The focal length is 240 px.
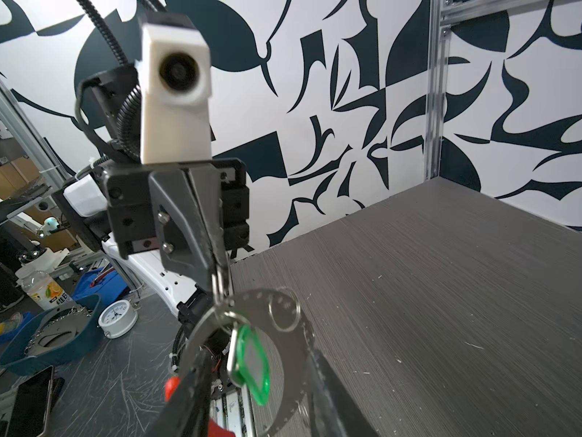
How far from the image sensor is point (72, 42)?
1.498 feet

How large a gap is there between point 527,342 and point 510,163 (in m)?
0.43

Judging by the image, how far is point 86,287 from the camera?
2.572 ft

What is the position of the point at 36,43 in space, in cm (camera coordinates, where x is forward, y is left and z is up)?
(43.8, 51.9, 33.5)

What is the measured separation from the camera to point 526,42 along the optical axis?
569 mm

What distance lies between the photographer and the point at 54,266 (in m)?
0.93

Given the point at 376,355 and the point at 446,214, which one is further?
the point at 446,214

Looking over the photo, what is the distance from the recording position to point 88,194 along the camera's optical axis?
14.10 inches

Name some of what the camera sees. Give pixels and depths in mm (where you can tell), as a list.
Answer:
- keyring (295, 370)
- blue tub (40, 363): 523 mm
- small silver split ring (229, 317)
- green tag (249, 365)
- white round clock (118, 318): 584 mm
- bottle (44, 290): 617 mm

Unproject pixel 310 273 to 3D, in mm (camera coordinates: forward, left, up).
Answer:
(628, -43, -131)

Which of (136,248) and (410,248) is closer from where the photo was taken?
(136,248)

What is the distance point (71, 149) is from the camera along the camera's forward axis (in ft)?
1.74

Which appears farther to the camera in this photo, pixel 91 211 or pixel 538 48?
pixel 538 48

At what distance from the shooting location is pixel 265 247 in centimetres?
83.1

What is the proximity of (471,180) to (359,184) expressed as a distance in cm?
30.1

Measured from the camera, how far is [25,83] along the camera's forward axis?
1.495ft

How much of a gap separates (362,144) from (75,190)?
28.61 inches

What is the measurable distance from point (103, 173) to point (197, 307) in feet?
1.12
